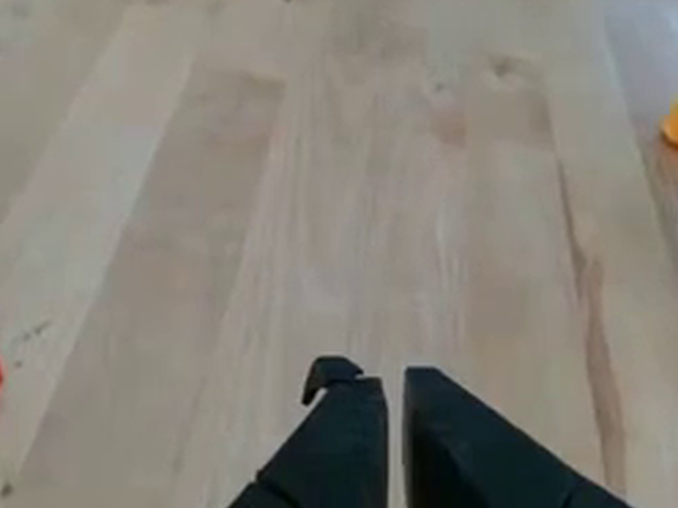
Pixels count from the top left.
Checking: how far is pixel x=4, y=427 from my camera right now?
Close to 27.3 centimetres.
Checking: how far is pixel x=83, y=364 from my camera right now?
Close to 29.6 centimetres.
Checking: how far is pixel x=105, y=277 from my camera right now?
Close to 32.8 centimetres.
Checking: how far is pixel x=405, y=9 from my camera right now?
Close to 53.5 centimetres.
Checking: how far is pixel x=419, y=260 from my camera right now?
Close to 36.8 centimetres.
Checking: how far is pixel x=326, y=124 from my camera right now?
Close to 42.9 centimetres.
